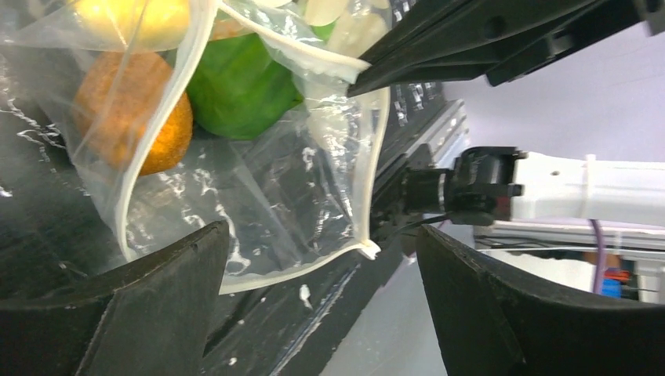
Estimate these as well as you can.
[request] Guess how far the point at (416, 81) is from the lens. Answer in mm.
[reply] 194 millimeters
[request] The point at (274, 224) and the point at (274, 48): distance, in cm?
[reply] 17.6 centimeters
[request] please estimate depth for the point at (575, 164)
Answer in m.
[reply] 0.351 meters
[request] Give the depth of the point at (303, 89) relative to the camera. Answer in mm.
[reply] 189 millimeters
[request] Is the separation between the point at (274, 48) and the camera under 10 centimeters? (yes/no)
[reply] No
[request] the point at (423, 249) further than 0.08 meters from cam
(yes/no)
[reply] Yes
